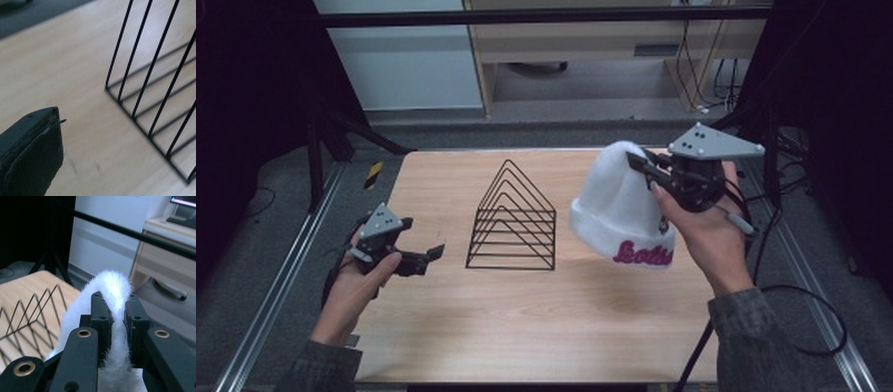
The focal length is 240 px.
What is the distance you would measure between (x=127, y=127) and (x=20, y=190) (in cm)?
21.7

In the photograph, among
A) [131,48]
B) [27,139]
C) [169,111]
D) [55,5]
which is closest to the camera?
[27,139]

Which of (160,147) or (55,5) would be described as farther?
(55,5)

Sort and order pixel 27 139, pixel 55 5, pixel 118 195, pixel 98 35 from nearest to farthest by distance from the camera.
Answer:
pixel 27 139, pixel 118 195, pixel 98 35, pixel 55 5

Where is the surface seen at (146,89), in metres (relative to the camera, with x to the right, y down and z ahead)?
(0.063, -0.011, 0.308)

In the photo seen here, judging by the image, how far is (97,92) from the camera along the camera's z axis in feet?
1.058

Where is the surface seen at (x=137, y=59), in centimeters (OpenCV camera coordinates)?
(5.8, -5.6, 34.9)

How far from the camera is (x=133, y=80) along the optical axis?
0.323m

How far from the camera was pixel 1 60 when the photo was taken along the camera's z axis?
1.338 ft

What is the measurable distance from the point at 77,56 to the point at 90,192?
210mm

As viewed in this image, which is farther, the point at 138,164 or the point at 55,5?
the point at 55,5

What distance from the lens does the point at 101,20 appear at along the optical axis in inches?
17.09

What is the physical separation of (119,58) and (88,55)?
0.164 feet

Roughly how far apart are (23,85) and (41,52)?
0.069 m

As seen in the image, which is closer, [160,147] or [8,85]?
[160,147]

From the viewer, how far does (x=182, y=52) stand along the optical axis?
34.0 cm

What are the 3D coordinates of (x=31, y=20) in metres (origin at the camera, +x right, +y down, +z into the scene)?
(-0.404, -0.487, 1.633)

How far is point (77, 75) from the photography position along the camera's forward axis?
35.3 centimetres

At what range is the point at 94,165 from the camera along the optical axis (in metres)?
0.257

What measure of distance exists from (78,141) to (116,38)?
0.190m

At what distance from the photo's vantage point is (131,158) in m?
0.252

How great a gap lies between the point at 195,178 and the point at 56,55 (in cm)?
27.3

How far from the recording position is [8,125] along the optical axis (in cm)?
31.9
